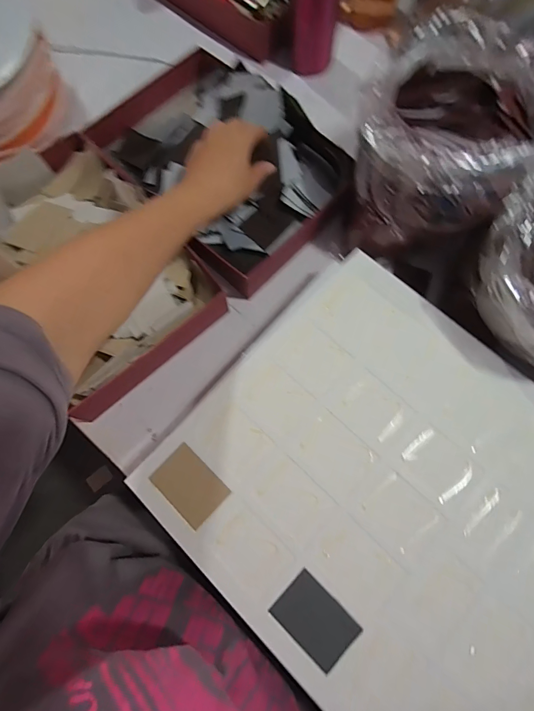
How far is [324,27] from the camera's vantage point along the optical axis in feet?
1.675

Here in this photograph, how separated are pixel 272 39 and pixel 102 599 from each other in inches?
28.21

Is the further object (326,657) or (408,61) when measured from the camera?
(408,61)

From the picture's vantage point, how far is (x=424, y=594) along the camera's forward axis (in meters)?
0.324

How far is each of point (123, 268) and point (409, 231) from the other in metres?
0.306

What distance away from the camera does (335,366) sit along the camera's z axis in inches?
15.33

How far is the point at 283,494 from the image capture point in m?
0.353

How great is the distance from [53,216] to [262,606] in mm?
449

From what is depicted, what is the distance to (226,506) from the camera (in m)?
0.352

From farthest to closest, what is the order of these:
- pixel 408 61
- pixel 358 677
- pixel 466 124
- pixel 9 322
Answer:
pixel 408 61
pixel 466 124
pixel 358 677
pixel 9 322

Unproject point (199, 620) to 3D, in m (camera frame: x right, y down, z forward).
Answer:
(-0.060, 0.234, 0.330)

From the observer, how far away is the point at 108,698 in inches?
7.71

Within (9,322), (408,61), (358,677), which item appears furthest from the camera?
(408,61)

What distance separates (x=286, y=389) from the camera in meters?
0.382

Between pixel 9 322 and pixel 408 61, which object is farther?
pixel 408 61

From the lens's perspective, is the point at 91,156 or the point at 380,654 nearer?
the point at 380,654

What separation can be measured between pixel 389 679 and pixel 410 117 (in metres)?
0.521

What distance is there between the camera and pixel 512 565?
0.330 m

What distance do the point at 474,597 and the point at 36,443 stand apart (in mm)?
364

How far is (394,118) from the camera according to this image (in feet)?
1.149

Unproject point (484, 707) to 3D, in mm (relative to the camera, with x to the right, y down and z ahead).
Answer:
(175, 284, 300)

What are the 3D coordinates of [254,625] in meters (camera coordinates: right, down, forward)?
(-0.011, 0.234, 0.323)

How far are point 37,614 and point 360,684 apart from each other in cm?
25.7
